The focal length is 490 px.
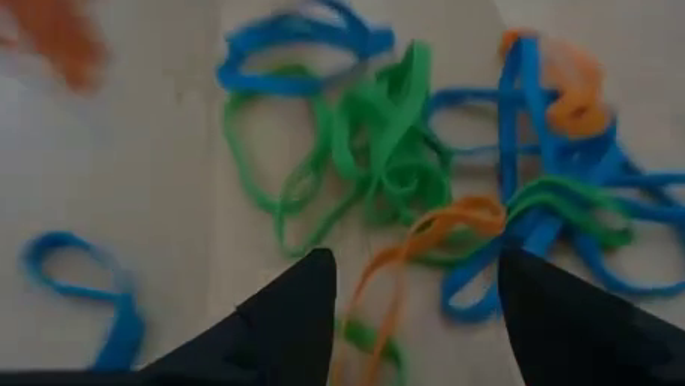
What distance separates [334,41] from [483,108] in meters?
0.074

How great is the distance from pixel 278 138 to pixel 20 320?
0.102 metres

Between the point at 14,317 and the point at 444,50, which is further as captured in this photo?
the point at 444,50

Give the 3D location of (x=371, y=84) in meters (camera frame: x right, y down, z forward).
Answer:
(0.012, -0.042, 0.188)

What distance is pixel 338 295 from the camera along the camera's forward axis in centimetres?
15.2

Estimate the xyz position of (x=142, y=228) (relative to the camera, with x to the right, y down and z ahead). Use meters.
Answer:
(-0.069, 0.012, 0.173)

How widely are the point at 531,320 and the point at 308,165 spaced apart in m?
0.109

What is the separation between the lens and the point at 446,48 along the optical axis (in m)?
0.207

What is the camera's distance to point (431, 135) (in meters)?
0.171

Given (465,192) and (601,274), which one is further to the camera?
(465,192)

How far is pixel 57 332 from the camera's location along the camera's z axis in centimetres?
15.6

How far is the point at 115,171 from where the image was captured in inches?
7.41

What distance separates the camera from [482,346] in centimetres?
13.8

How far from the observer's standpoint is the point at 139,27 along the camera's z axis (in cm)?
23.5

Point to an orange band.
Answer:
[413, 247]

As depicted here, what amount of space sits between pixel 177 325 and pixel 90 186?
69mm

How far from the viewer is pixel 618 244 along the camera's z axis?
0.146 metres
